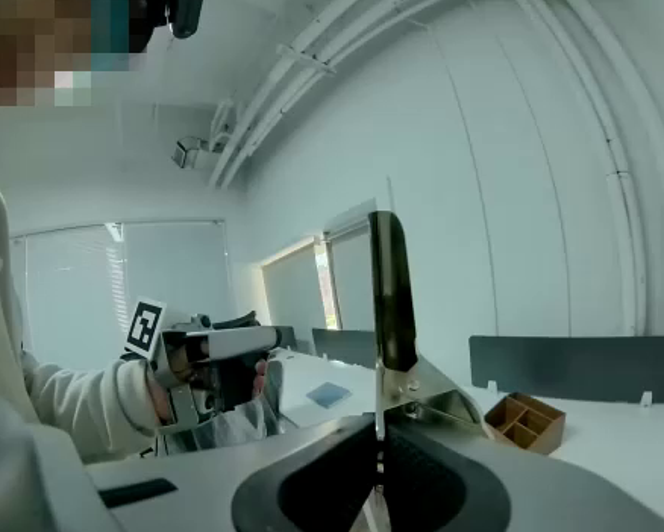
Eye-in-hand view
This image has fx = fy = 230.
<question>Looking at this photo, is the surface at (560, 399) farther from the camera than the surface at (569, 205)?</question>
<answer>no</answer>
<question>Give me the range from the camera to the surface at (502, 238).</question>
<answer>about 0.78 metres</answer>
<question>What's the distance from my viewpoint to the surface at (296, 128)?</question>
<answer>about 2.03 metres</answer>
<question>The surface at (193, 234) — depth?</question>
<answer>about 2.70 metres</answer>
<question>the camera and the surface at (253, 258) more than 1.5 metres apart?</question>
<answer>yes</answer>
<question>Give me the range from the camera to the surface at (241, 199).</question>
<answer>about 3.04 metres</answer>
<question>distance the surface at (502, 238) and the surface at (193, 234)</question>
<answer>about 3.07 metres</answer>
